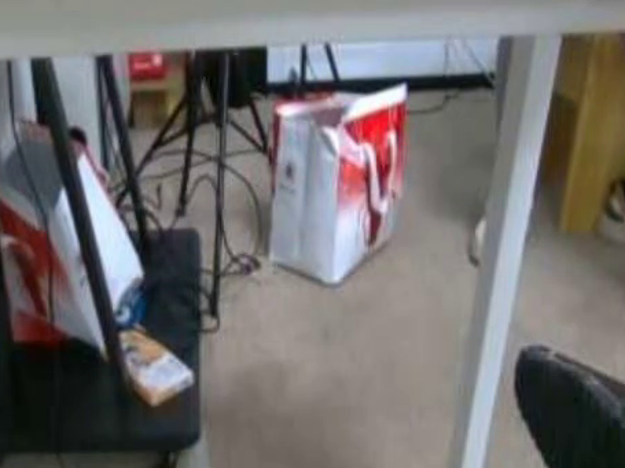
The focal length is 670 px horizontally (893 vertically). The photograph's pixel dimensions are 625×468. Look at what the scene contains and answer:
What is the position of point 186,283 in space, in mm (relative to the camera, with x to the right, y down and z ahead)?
(-272, 80, 1416)

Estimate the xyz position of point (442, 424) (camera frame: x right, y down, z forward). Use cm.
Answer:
(23.7, 26.9, 128.7)

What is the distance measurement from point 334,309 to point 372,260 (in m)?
0.24

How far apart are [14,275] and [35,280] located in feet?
0.14

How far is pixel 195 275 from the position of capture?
57.05 inches

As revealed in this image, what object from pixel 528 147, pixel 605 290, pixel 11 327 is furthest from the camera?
pixel 605 290

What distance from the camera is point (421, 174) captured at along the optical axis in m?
2.20

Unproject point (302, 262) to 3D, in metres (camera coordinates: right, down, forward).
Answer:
(-0.029, 0.056, 1.685)

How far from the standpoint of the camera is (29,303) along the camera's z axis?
3.893ft

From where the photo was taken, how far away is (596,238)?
194.1 centimetres

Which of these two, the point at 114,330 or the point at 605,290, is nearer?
the point at 114,330

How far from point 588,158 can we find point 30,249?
4.677 ft

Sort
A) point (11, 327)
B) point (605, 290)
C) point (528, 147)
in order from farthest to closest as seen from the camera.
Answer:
point (605, 290) → point (11, 327) → point (528, 147)

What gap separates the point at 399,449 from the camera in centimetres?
122.9

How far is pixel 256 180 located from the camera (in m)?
2.08

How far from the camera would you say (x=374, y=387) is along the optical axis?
4.438ft

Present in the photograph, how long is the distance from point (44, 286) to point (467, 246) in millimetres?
1105

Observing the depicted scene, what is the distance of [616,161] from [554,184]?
0.19m

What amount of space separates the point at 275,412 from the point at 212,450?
0.15 m

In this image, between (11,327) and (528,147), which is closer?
(528,147)

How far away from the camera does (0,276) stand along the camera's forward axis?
106.3cm

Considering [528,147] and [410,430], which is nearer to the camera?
[528,147]

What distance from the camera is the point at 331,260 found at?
163.5 centimetres
